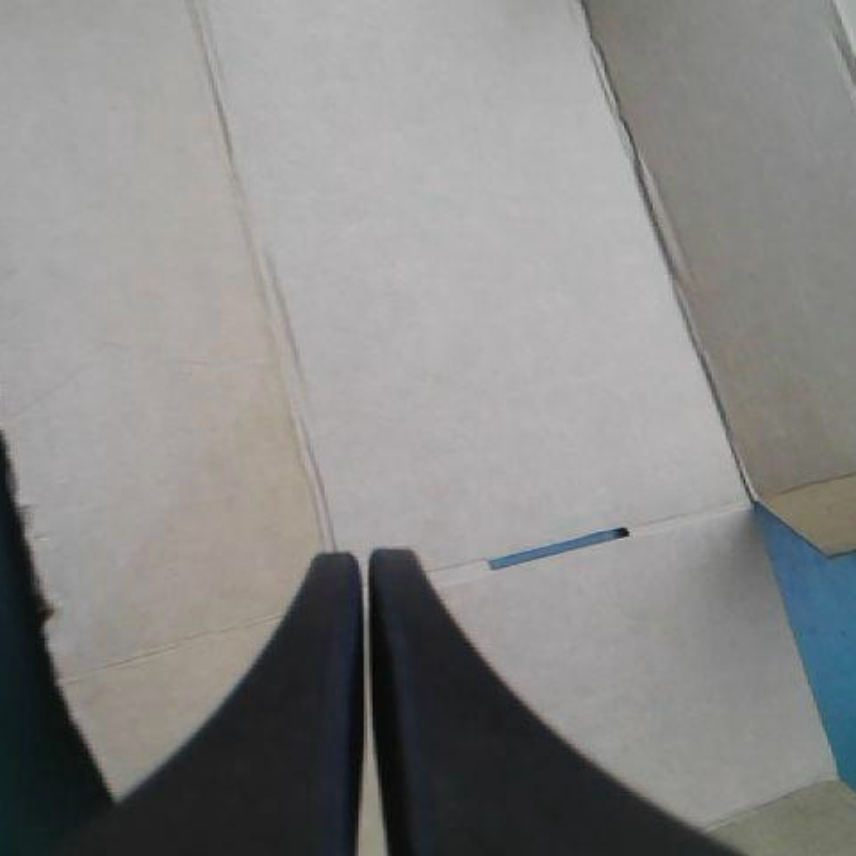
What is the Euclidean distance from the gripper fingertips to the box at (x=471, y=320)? About 8.7 inches from the box at (x=471, y=320).
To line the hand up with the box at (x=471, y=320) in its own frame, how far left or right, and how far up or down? The gripper should go 1.7 inches to the right and 0.9 inches down.
